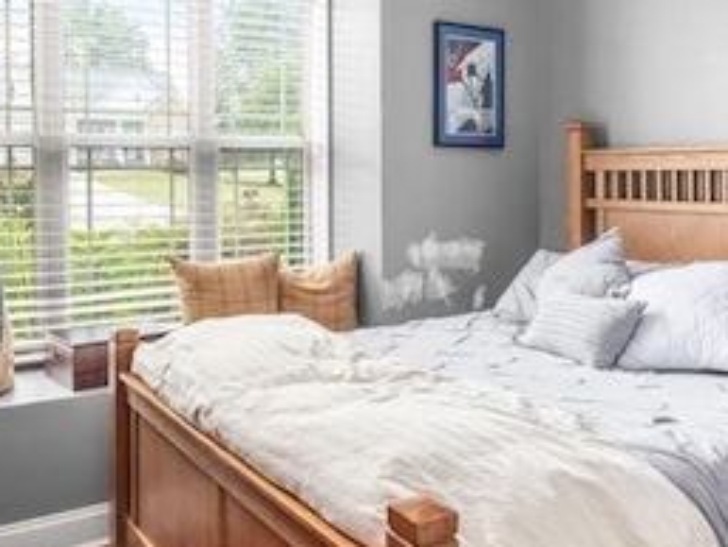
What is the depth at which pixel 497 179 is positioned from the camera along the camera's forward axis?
3.73 m

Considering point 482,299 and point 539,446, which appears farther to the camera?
point 482,299

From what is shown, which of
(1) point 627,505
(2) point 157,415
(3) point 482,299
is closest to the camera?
(1) point 627,505

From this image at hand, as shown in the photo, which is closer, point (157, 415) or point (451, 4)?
point (157, 415)

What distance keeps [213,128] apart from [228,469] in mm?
1849

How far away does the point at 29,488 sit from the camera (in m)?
2.67

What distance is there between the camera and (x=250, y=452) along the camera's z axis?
1.74m

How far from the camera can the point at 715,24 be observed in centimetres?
313

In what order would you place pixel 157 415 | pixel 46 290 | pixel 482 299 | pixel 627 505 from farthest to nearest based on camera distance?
pixel 482 299, pixel 46 290, pixel 157 415, pixel 627 505

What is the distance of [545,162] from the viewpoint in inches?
151

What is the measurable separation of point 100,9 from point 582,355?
2172mm

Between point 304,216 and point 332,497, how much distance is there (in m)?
2.29

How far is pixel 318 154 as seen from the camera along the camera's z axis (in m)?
3.65

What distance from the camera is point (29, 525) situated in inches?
105

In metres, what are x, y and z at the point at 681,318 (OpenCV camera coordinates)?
(0.91, 0.12, 2.47)

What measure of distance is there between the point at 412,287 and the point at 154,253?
111 centimetres

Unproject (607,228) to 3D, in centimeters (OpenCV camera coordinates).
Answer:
(102, -21, 352)

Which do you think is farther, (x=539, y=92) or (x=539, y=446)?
(x=539, y=92)

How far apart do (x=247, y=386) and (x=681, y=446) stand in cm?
96

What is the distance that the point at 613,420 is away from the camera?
193 cm

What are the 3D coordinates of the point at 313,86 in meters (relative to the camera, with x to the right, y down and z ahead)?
(-0.25, -0.88, 3.61)

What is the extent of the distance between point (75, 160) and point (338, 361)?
1.50 meters

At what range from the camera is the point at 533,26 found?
3771mm
